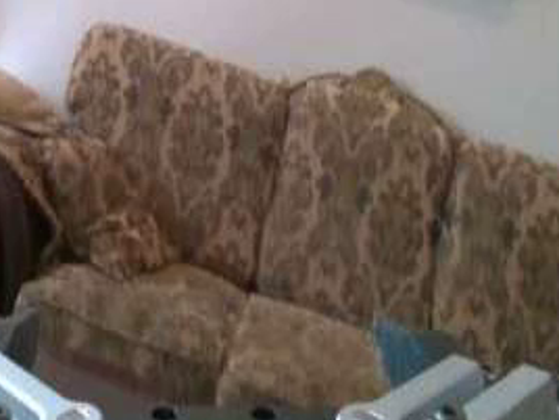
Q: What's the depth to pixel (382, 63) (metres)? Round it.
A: 2.5
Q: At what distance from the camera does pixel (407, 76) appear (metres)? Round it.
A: 2.5
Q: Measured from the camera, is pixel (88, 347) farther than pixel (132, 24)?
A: Nope.
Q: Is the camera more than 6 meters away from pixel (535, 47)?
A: Nope.
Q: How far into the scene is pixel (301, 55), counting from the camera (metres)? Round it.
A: 2.5
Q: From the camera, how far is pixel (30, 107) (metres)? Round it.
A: 2.2
